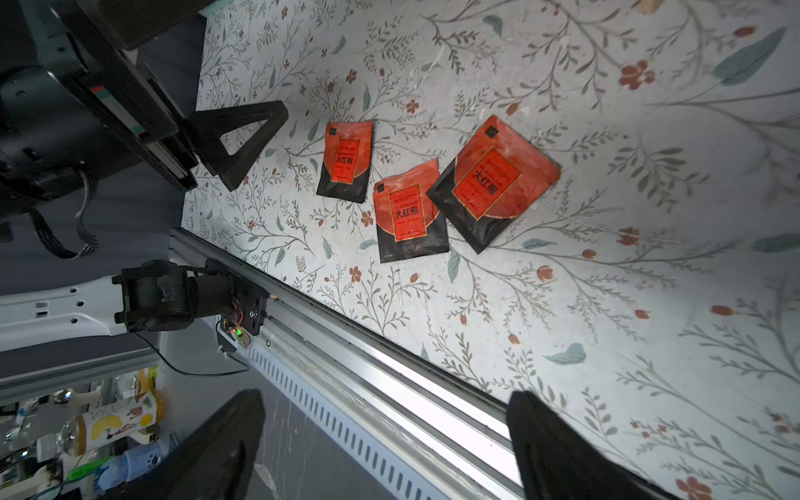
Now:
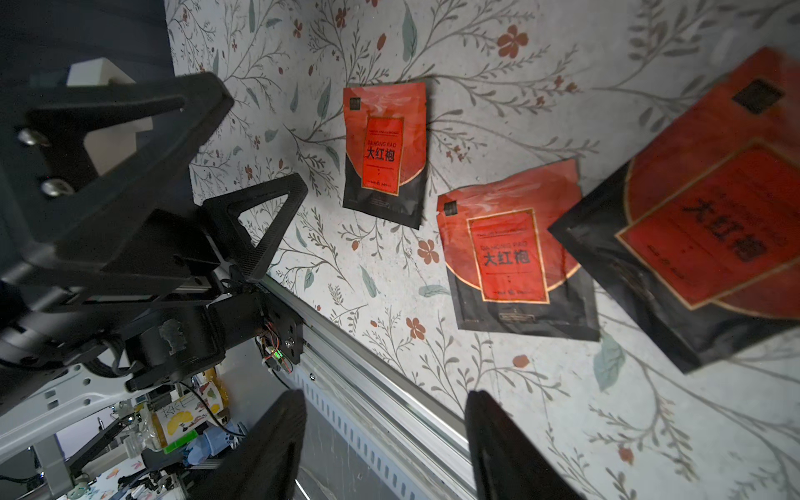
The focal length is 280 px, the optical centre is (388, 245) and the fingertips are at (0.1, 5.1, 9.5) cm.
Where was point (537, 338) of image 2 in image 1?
[422, 259]
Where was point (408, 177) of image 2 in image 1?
[359, 173]
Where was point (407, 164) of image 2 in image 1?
[359, 165]
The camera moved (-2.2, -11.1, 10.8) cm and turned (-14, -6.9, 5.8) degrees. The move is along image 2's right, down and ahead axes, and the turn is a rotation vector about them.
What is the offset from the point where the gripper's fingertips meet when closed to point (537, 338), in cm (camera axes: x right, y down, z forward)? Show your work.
In image 1: (422, 259)
Lens distortion: small
With the camera's turn undone = (422, 259) rotated by (14, 6.9, -5.8) degrees = (456, 184)
Parallax in y = 184 - 338 = -154 px
Pixels from centre = 184 - 245 = -61 px
Depth = (focal length * move down - pixels from centre * move ahead) / parallax = (280 * (-11.1) - (-61) * 10.8) / (-154) = (-3108 - (-658.8)) / (-154) = -2449.2 / (-154) = 15.9 cm
Right of the camera: about 8.5 cm
Down from the camera: about 5.0 cm
From the fingertips = (right, down, depth) - fingertips = (8.5, 5.0, 15.9) - (0.1, 5.1, 9.5) = (8.4, -0.1, 6.4) cm
Is that point where the fingertips would close? no
